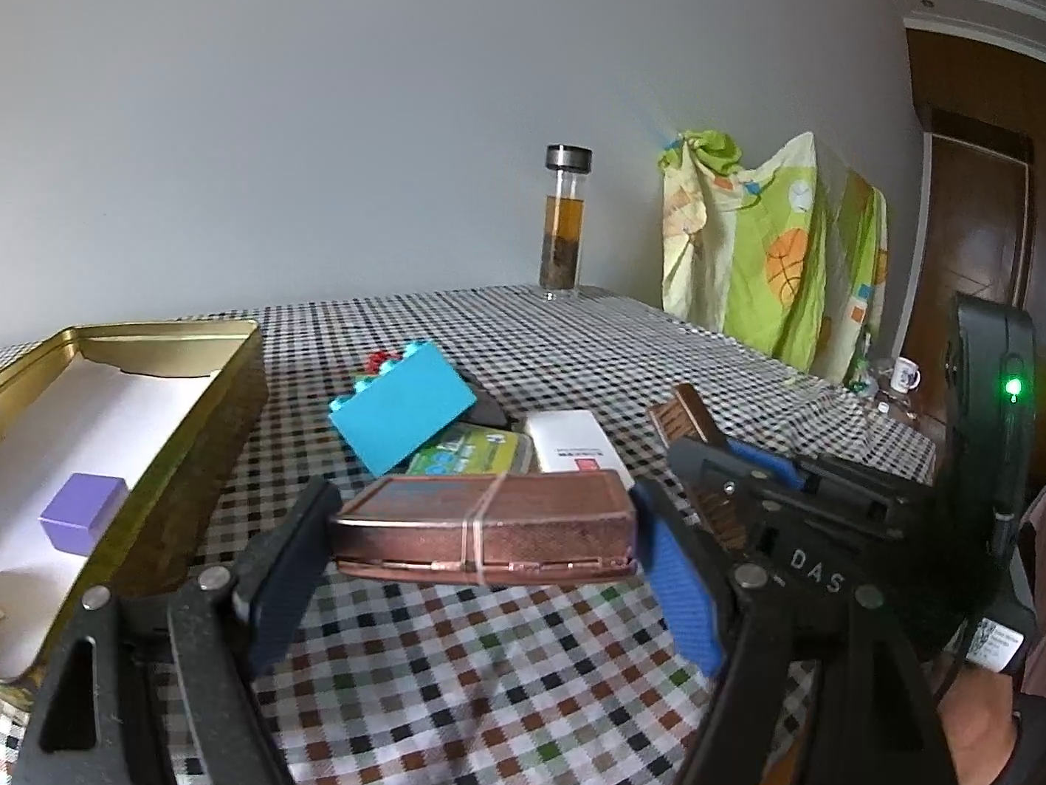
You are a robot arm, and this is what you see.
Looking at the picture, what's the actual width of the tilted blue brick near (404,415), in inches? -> 1.6 inches.
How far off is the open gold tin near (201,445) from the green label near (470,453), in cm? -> 12.9 centimeters.
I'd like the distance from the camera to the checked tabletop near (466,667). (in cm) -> 13.0 centimeters.
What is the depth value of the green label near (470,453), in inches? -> 8.3 inches.
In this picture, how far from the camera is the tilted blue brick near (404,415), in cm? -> 21.0 centimeters.
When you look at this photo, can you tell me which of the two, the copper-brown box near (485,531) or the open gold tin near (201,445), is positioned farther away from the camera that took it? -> The open gold tin.
